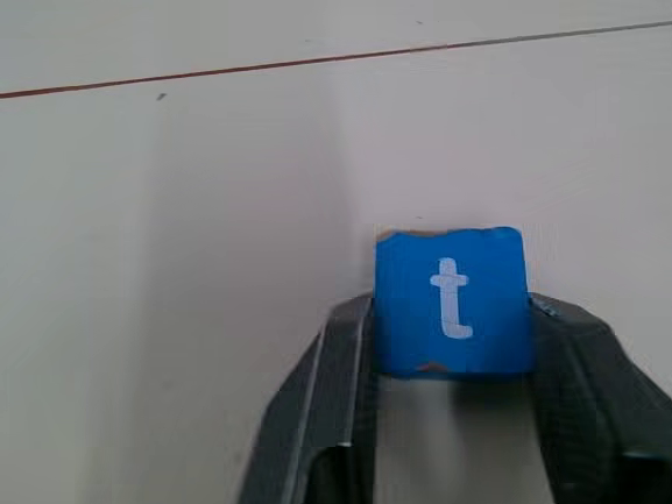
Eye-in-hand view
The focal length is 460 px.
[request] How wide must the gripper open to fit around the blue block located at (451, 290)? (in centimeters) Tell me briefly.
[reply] About 3.2cm, judging by the image.
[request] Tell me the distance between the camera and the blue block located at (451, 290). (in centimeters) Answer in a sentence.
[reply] It's 9.6cm away.
